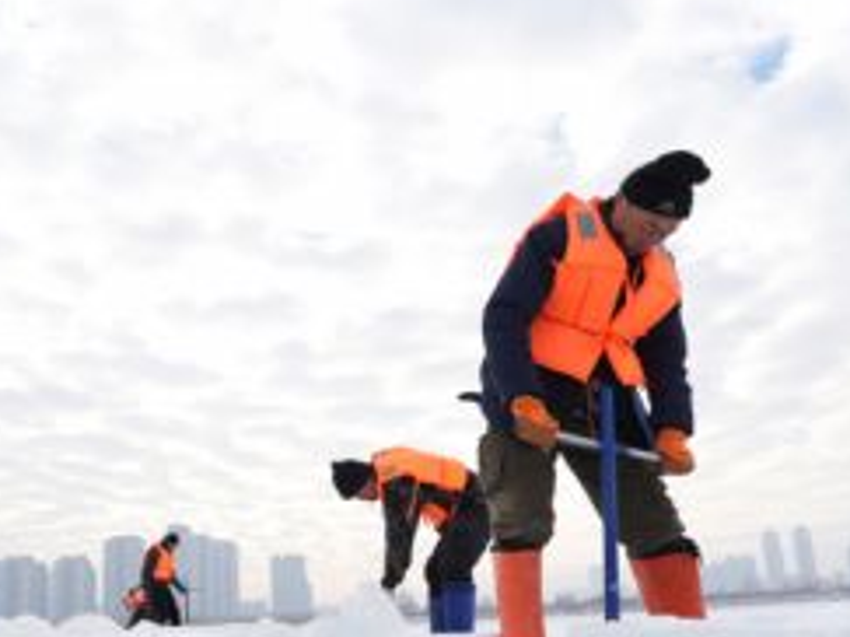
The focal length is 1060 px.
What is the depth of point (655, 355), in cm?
341.6
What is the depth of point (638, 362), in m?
3.390
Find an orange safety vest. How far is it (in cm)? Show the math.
Position in the image: (596, 299)
Edge pixels: (589, 379), (596, 201)
Span in the image = √((596 − 589)² + (379 − 201)²) = 178 px
Physical span ≈ 54.2 cm
Distance from the camera = focal length × physical span ÷ span in the image = 1060 × 54.2 ÷ 178 = 322.8 cm
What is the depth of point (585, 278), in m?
3.126
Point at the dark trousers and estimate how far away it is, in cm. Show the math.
Position in the image: (536, 491)
Edge pixels: (480, 477), (680, 519)
Span in the image = √((680 − 480)² + (519 − 477)²) = 204 px
Physical span ≈ 60.4 cm
Distance from the camera = focal length × physical span ÷ span in the image = 1060 × 60.4 ÷ 204 = 313.8 cm
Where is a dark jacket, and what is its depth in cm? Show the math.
Position in the image: (557, 386)
Edge pixels: (491, 299), (690, 418)
Span in the image = √((690 − 491)² + (418 − 299)²) = 232 px
Physical span ≈ 68.7 cm
Distance from the camera = focal length × physical span ÷ span in the image = 1060 × 68.7 ÷ 232 = 313.9 cm
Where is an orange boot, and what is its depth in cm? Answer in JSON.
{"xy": [519, 610], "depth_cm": 304.7}
